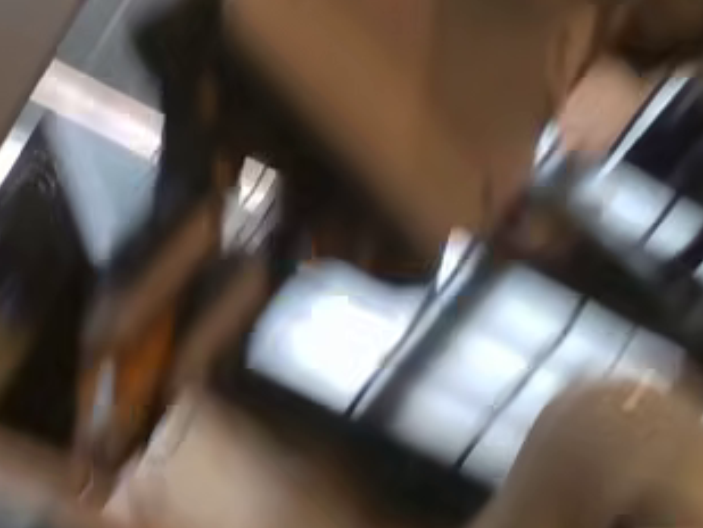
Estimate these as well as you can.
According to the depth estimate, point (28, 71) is 7.5ft from the camera.
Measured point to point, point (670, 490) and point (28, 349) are 5.0ft apart.
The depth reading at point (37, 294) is 6.8ft.
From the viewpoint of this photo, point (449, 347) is 9.8ft away.
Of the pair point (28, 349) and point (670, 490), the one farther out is point (28, 349).
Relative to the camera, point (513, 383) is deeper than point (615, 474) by 7.8ft.
